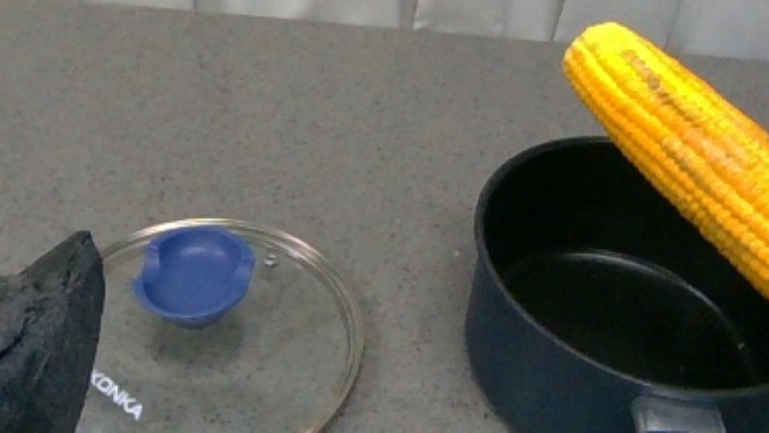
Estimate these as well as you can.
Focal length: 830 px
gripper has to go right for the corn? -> Yes.
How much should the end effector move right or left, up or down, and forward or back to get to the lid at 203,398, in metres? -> Left: 0.089 meters; down: 0.255 meters; forward: 0.199 meters.
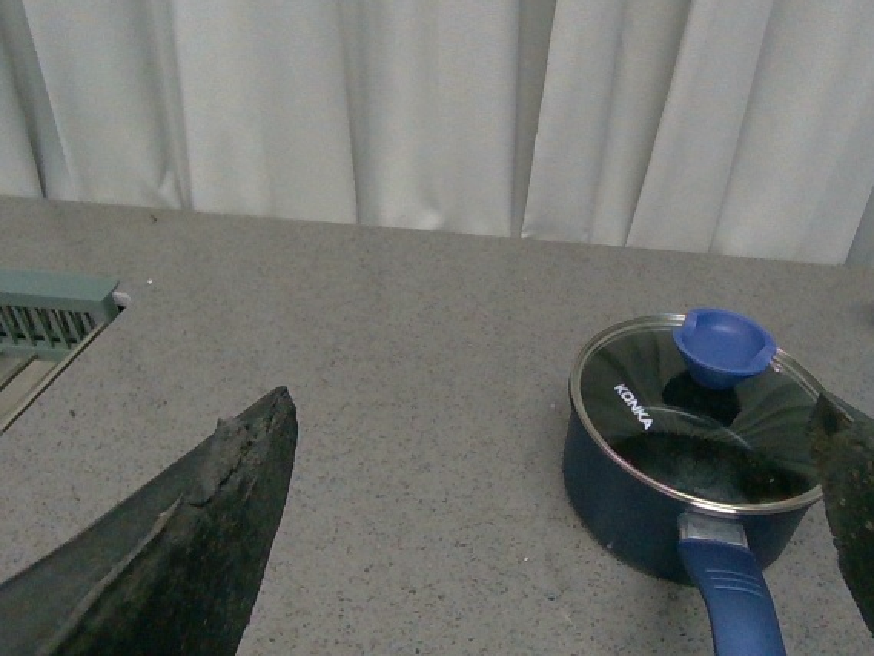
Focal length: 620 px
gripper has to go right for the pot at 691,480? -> Yes.
